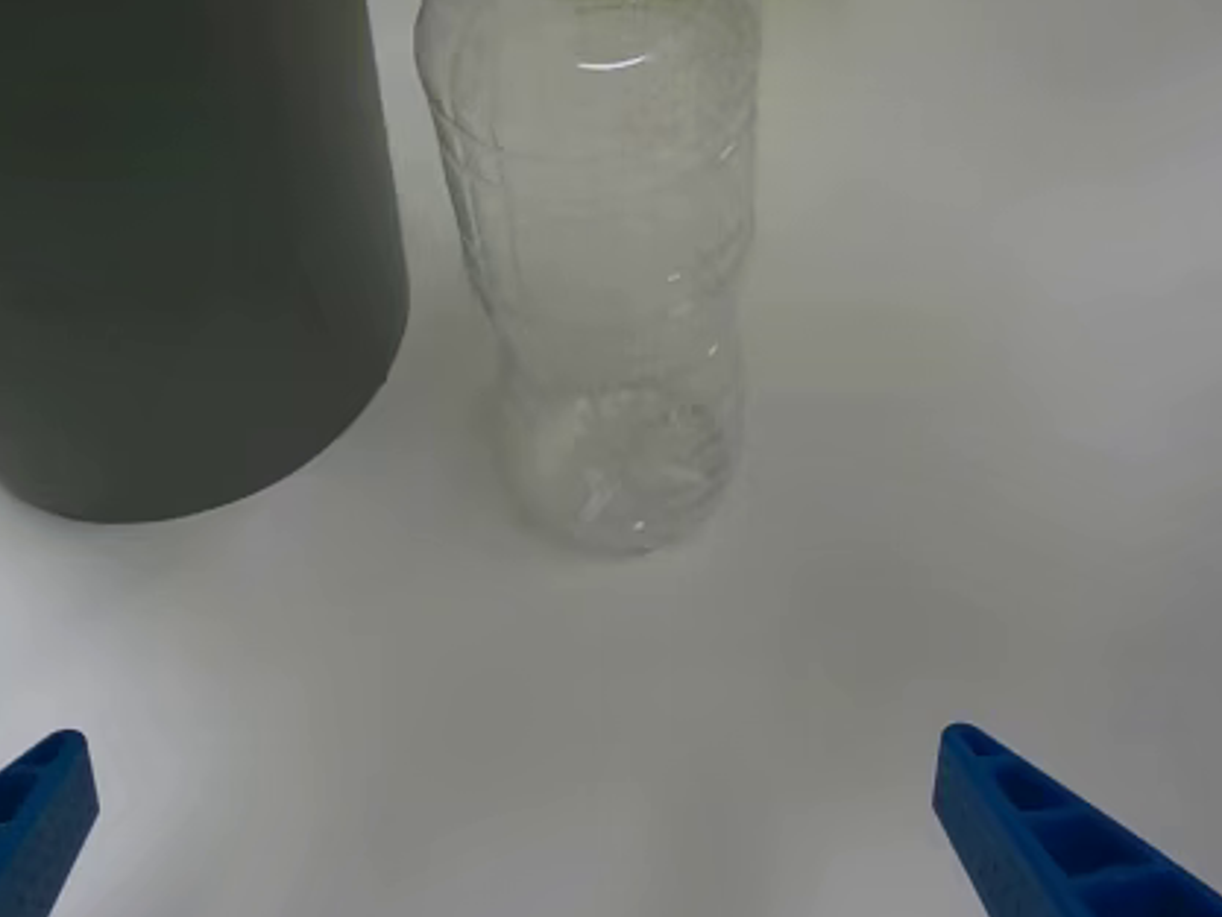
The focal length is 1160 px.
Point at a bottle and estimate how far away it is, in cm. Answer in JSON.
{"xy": [587, 60], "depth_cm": 19.6}
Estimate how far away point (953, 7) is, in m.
0.45
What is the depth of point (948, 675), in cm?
29.6
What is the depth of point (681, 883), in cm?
27.4
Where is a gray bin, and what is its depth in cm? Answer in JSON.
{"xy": [104, 139], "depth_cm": 23.5}
